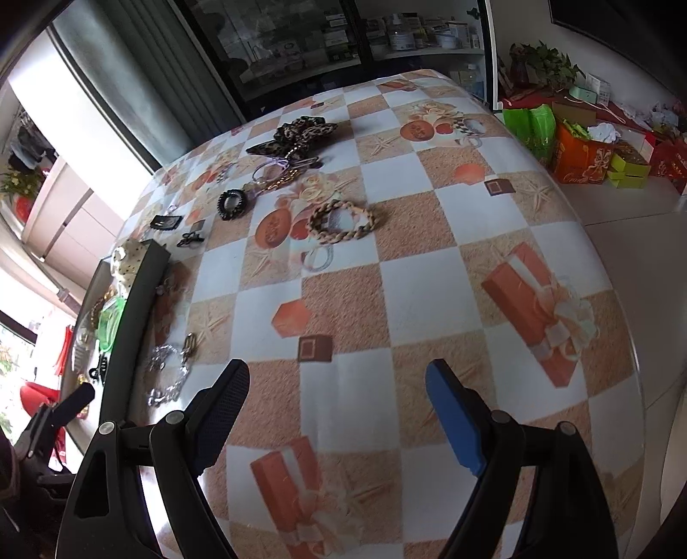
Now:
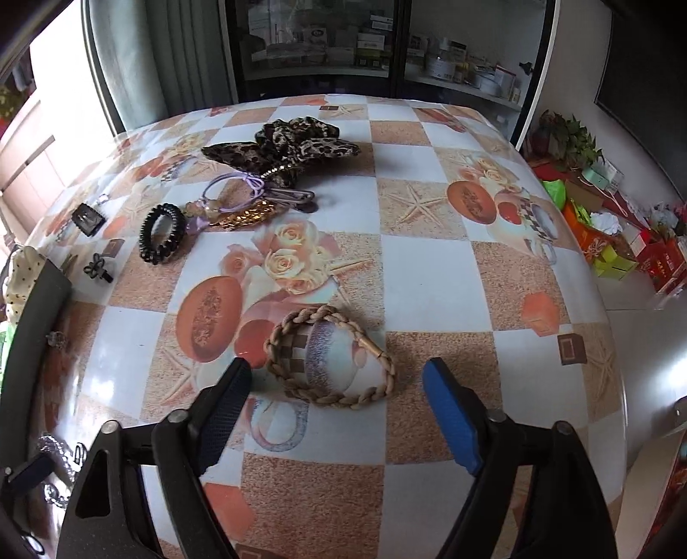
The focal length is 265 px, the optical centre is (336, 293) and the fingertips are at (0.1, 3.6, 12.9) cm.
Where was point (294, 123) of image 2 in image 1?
[295, 122]
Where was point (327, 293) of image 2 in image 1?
[335, 197]
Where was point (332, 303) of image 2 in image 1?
[338, 200]
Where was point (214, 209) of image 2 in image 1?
[262, 181]
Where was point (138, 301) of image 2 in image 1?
[227, 239]
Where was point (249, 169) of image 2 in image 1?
[277, 154]
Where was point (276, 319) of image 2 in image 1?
[310, 216]
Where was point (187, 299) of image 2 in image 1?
[259, 226]
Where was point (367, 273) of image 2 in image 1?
[355, 183]
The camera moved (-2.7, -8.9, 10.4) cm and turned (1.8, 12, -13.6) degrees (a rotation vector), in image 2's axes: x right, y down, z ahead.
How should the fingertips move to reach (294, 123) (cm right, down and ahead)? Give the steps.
Same point in image 1: (295, 122)
Lens distortion: too large to triangulate
Depth by eye: about 18.5 cm
Right of the camera: about -3.5 cm
Down from the camera: about -14.1 cm
From the fingertips = (right, down, depth) - fingertips = (-3.5, -14.1, 18.5) - (0.1, 3.6, 12.9) = (-3.6, -17.7, 5.6) cm
Between the fingers? no
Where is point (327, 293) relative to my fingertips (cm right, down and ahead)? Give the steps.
Same point in image 1: (335, 197)
Lens distortion: too large to triangulate
Depth by eye: about 14.2 cm
Right of the camera = (x - centre x) * depth / focal length = (327 - 336) * 14.2 / 265 = -0.5 cm
Down from the camera = (y - centre y) * depth / focal length = (293 - 293) * 14.2 / 265 = 0.0 cm
From the fingertips = (right, down, depth) - fingertips = (-0.5, 0.0, 14.2) - (0.1, 3.6, 12.9) = (-0.6, -3.6, 1.3) cm
Between the fingers? no
